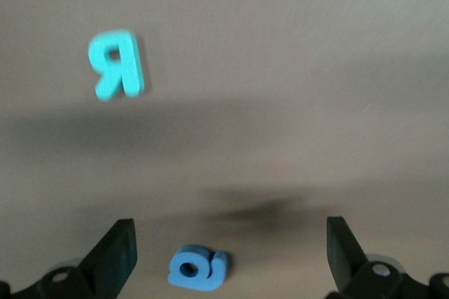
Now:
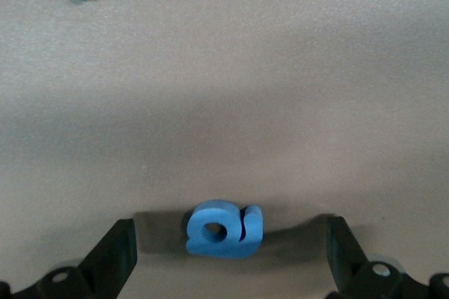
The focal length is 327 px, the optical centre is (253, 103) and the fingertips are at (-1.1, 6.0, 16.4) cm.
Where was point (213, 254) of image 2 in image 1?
[187, 286]
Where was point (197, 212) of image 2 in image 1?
[178, 254]
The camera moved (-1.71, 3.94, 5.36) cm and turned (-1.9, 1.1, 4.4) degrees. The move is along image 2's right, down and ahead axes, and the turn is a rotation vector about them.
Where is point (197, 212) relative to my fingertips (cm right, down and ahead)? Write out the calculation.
Same point in image 1: (178, 254)
Lens distortion: small
Without the rotation = (178, 254) rotated by (1.9, -1.1, -4.4) degrees = (184, 247)
Parallax in y = 247 - 212 = 35 px
Pixels from centre = 247 - 103 = 144 px
Depth = (focal length × move down - pixels from centre × move ahead) / parallax = (327 × 3.94 - 144 × 5.36) / 35 = (1288.38 - 771.84) / 35 = 516.54 / 35 = 14.8 cm
Right of the camera = (x - centre x) × depth / focal length = (197 - 253) × 14.8 / 327 = -2.5 cm
Down from the camera = (y - centre y) × depth / focal length = (212 - 103) × 14.8 / 327 = 4.9 cm
From the fingertips = (right, down, depth) - fingertips = (-2.5, 4.9, 14.8) - (-1.1, 6.0, 16.4) = (-1.4, -1.1, -1.6) cm
If I closed now, would that point be between the fingertips? maybe
